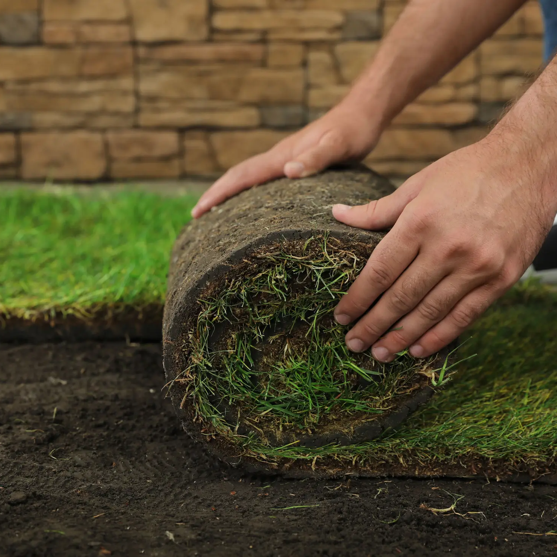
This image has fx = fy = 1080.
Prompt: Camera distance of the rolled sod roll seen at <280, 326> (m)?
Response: Roughly 0.951 metres from the viewpoint.

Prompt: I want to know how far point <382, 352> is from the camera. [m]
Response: Maybe 0.927 metres.

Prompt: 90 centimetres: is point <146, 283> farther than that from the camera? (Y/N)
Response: Y

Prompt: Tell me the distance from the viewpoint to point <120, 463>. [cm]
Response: 97.5 centimetres, roughly.

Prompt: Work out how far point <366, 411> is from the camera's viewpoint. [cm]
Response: 95.5 centimetres from the camera.

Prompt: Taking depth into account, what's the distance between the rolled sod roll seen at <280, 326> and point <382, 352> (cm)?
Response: Close to 9.1 centimetres.

